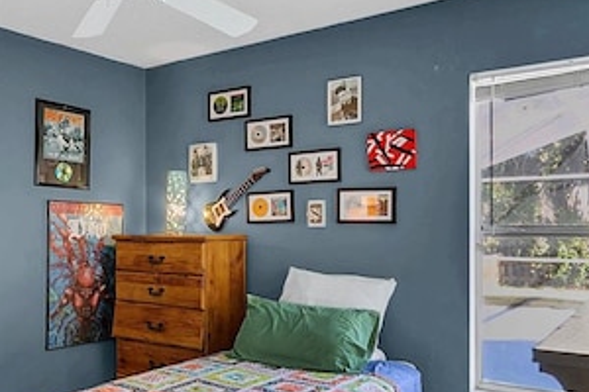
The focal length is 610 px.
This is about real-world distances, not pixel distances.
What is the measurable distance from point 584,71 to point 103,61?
302cm

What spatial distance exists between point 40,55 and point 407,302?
279 centimetres

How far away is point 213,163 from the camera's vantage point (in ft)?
14.2

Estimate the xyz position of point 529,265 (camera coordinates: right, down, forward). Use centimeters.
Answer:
(120, 38, 335)

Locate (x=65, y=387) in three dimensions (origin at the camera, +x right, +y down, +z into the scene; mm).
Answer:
(-1562, 1306, 3880)

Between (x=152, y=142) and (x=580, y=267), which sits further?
(x=152, y=142)

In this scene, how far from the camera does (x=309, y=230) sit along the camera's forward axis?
12.9 feet

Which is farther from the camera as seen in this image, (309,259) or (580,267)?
(309,259)

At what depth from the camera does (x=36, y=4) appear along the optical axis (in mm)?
3266

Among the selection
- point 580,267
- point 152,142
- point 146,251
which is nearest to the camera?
point 580,267

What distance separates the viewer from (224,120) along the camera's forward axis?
4303mm

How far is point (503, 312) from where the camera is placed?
339 centimetres

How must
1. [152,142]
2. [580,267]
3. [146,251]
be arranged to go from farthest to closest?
1. [152,142]
2. [146,251]
3. [580,267]

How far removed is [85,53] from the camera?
4.17 m

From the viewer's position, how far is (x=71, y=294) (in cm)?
396

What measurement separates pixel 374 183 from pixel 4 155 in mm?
2272

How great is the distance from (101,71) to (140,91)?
415mm

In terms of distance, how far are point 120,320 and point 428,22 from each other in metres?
2.64

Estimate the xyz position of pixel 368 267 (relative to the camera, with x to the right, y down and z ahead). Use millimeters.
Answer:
(422, 437, 3698)

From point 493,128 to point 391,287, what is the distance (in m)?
1.02

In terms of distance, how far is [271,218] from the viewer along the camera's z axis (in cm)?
407

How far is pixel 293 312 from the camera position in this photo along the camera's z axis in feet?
11.1

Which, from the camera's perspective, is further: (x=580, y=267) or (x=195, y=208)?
(x=195, y=208)
